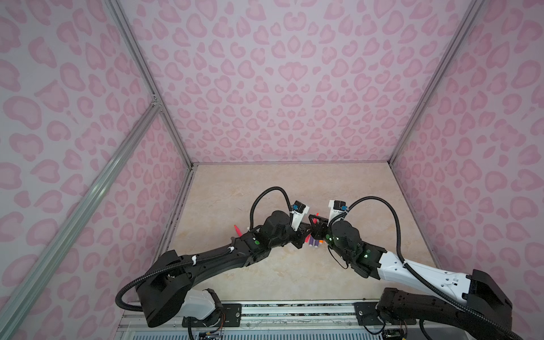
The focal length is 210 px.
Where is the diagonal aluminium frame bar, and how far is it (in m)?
(151, 114), 0.871 m
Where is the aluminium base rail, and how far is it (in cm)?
(250, 315), 76.0 cm
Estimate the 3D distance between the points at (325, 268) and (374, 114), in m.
0.756
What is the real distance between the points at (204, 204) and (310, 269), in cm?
59.2
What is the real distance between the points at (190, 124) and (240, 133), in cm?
24.7
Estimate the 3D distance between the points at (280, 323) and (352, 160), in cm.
92.3
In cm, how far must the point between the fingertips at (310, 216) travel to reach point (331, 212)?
10.9
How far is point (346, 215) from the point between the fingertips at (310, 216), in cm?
14.8
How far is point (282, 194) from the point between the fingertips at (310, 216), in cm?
19.6
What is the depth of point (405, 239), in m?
0.930
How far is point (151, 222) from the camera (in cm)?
92.4
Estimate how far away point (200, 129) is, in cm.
109.3
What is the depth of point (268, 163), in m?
1.246
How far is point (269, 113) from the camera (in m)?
1.034
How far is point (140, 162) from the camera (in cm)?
86.1
